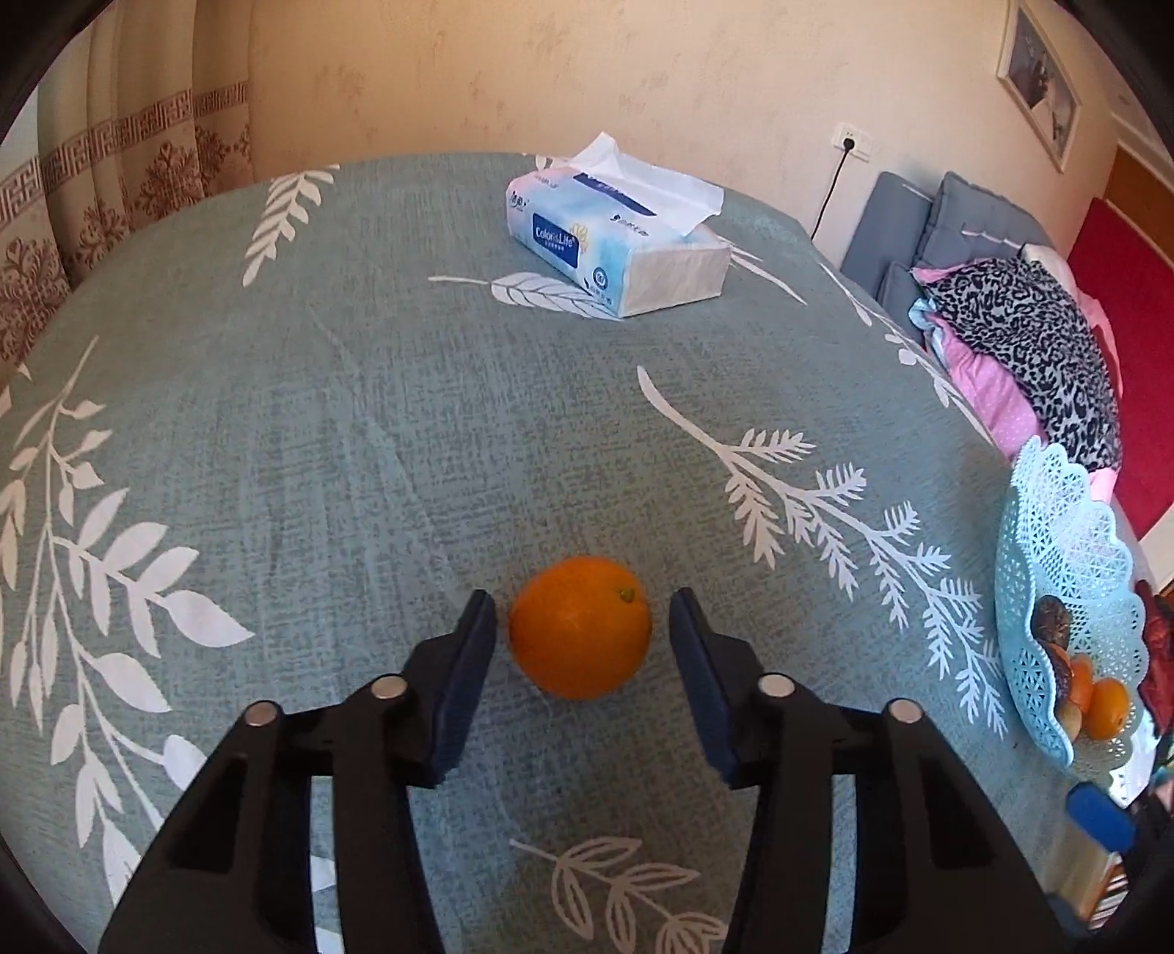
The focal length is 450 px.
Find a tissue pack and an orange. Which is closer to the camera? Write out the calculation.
Tissue pack: pixel (580, 223), depth ≈ 21.7 cm
Orange: pixel (580, 621), depth ≈ 10.2 cm
Depths: 10.2 < 21.7
Answer: orange
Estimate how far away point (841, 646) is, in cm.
14.4
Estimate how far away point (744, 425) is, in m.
0.201
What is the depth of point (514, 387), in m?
0.188
